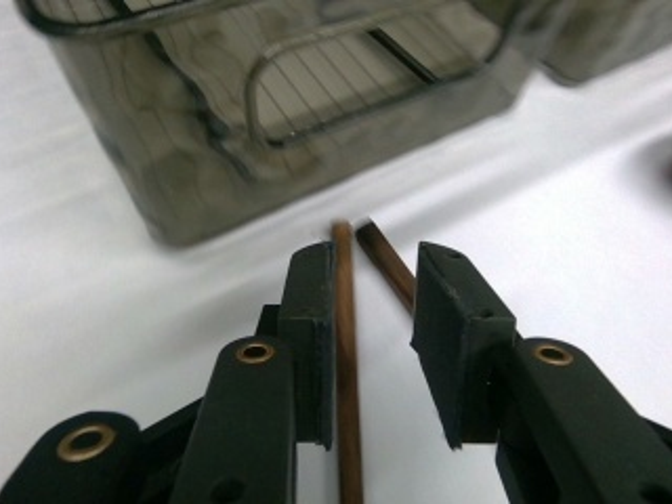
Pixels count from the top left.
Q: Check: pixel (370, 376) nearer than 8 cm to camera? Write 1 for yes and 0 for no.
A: 0
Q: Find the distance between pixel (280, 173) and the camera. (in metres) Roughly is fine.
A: 0.14 m
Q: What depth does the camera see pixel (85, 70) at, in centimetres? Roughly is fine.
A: 8 cm
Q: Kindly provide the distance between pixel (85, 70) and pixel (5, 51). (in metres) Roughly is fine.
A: 0.14 m
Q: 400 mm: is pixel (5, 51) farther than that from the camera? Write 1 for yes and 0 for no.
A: 0
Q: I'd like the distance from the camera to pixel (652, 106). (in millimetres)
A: 191 mm
